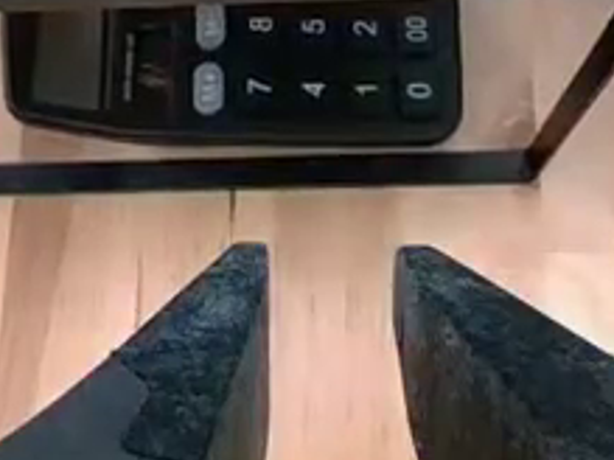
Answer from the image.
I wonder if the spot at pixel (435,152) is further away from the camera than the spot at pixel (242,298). yes
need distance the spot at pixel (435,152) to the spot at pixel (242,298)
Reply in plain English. They're about 220 millimetres apart.
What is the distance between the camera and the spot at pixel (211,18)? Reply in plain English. About 285 millimetres from the camera.
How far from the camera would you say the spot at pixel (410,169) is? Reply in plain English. About 301 millimetres from the camera.
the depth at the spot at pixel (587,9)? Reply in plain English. Roughly 313 millimetres.
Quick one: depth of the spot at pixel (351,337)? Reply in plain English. I'd say 291 millimetres.
